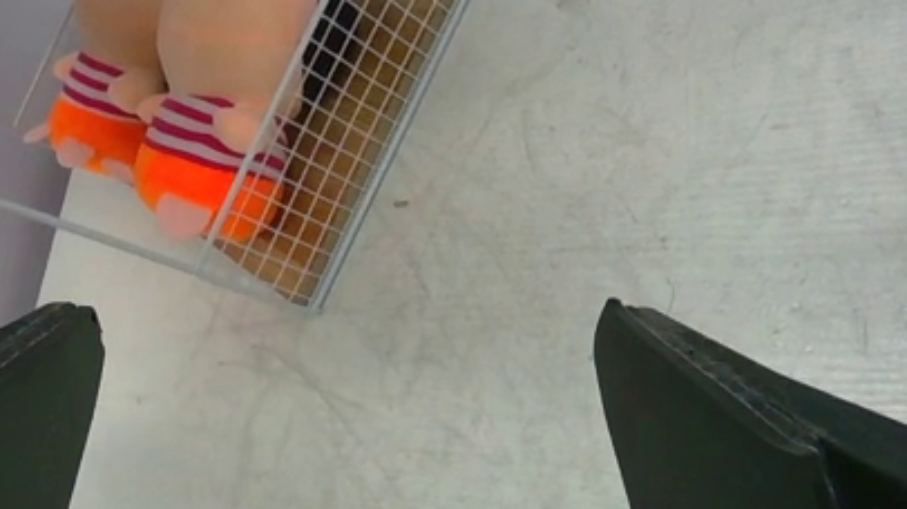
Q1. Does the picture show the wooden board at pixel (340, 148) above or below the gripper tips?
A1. above

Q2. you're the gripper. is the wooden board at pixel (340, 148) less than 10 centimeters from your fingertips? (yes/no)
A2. no

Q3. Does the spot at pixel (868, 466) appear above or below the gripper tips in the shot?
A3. below

